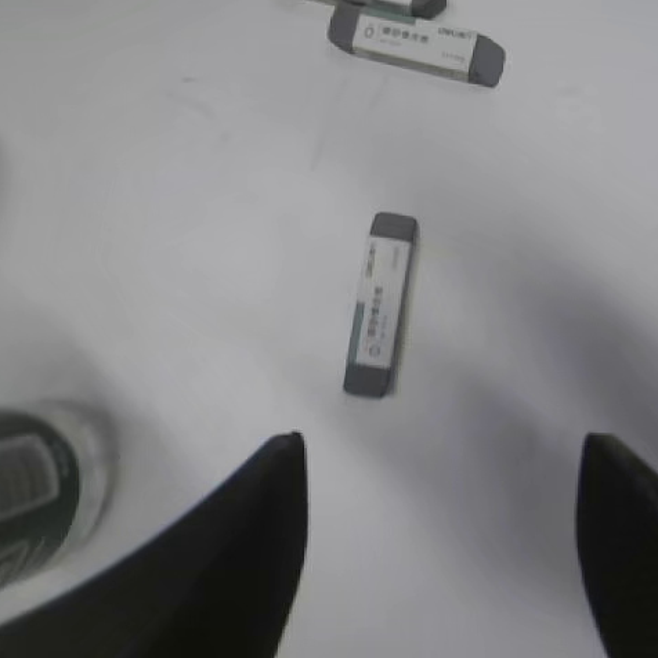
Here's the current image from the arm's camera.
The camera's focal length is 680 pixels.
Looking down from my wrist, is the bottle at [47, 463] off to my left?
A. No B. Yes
B.

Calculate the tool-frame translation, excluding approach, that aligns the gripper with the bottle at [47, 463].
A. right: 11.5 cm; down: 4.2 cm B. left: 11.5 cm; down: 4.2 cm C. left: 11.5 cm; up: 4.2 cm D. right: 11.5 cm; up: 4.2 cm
B.

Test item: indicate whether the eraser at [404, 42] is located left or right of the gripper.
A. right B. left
B.

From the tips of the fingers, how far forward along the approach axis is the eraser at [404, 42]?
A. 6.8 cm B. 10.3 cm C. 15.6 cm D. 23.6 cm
C.

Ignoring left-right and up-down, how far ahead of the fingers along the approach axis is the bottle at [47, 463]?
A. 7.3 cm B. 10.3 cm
A.

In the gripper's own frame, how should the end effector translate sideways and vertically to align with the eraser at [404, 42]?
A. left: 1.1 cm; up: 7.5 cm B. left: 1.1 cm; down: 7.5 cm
A.

